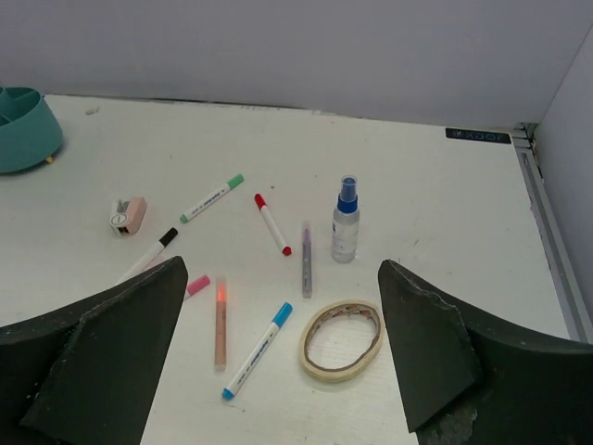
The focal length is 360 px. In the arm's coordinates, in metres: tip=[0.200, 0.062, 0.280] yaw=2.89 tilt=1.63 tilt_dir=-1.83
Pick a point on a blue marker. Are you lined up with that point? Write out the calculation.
Blue marker: pixel (233, 387)
Spot straight below the gripper: (307, 434)
Gap right in the image ≈ -0.074 m
Gap up in the image ≈ 0.041 m
Image right, in the arm's axes = (cos(yaw), sin(yaw)) = (cos(2.89), sin(2.89)) = (-0.969, 0.249)
Image up, in the arm's axes = (-sin(yaw), cos(yaw)) = (-0.249, -0.969)
Move = gap right · image right + gap up · image up = -0.074 · (-0.969, 0.249) + 0.041 · (-0.249, -0.969) = (0.061, -0.058) m
Goal = tip + move = (0.200, 0.062) + (0.061, -0.058) = (0.261, 0.004) m
Distance to move = √(0.061² + (-0.058)²) = 0.084 m
Lined up (within 0.02 m)? 0.084 ≥ 0.02, so no
